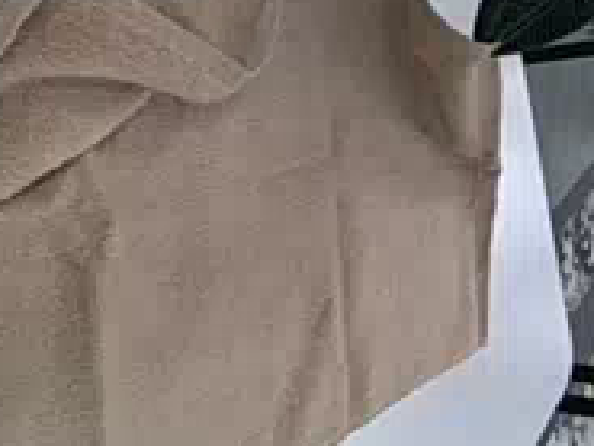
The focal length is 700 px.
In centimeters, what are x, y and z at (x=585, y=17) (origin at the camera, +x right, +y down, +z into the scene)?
(15.8, -11.5, 41.3)

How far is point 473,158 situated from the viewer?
0.57 meters

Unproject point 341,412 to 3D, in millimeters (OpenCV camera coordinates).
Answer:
(25, 117, 447)

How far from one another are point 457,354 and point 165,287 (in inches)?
12.46

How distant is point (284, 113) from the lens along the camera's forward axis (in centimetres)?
39.8

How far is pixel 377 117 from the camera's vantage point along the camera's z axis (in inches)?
18.81

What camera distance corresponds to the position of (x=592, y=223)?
3.66m

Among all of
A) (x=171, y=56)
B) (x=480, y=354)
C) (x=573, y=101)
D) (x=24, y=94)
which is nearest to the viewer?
(x=24, y=94)

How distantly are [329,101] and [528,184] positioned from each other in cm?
32.7

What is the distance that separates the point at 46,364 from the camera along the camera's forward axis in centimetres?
27.6

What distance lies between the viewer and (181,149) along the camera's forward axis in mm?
336

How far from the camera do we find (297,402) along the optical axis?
0.41 meters

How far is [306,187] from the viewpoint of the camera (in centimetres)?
41.6

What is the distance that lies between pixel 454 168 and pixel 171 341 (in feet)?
1.03

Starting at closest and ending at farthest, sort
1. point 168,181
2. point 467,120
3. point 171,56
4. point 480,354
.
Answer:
point 171,56
point 168,181
point 467,120
point 480,354

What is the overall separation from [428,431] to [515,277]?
0.635 feet

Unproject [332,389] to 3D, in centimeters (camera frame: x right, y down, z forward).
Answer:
(1.9, 10.1, 43.8)

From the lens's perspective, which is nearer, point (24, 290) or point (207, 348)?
point (24, 290)

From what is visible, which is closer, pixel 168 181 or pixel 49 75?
pixel 49 75

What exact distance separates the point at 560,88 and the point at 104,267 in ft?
10.80

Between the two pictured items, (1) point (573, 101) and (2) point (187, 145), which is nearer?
(2) point (187, 145)

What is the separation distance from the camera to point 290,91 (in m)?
0.40

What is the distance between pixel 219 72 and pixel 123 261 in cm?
9.6
